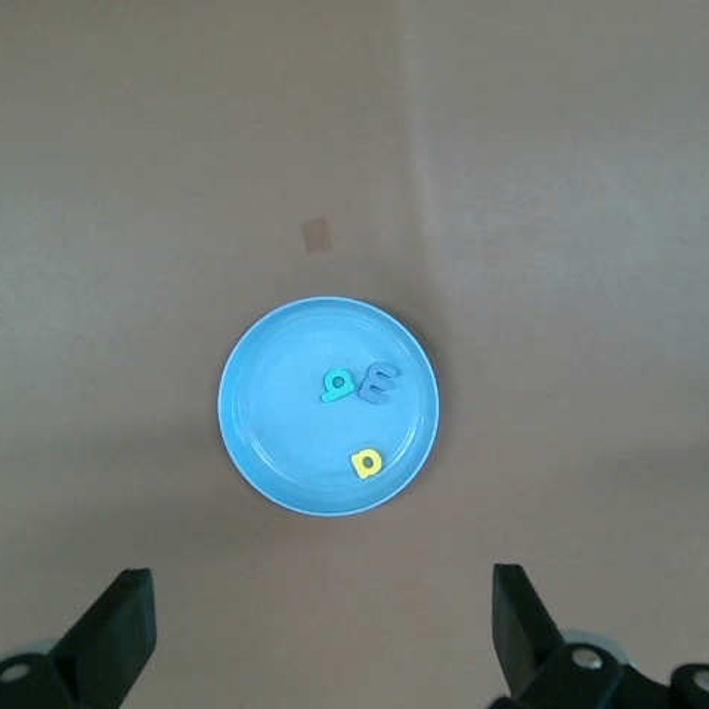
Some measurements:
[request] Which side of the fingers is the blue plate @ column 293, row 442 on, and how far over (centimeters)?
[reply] 5.5 to the left
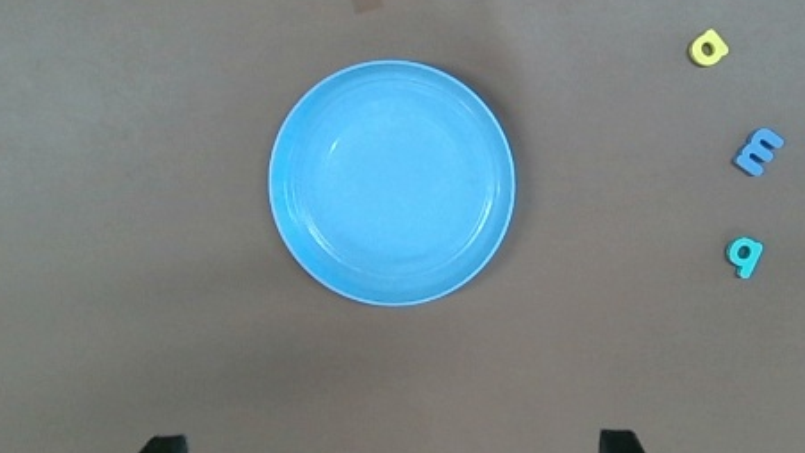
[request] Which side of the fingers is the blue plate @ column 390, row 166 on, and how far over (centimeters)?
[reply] 3.3 to the left
